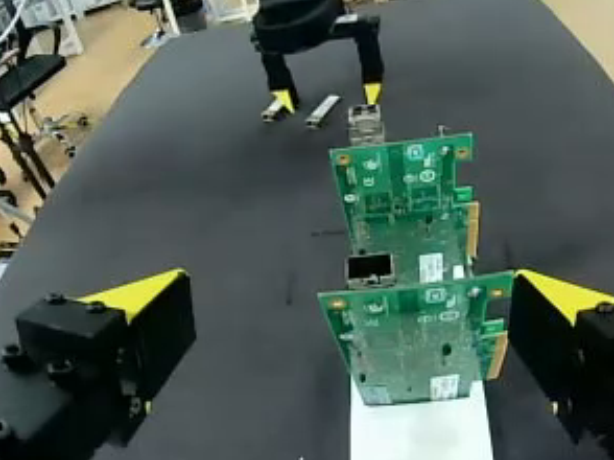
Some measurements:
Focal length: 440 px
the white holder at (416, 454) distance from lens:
227 millimeters
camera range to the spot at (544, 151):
356 millimeters
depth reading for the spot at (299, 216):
380 millimeters
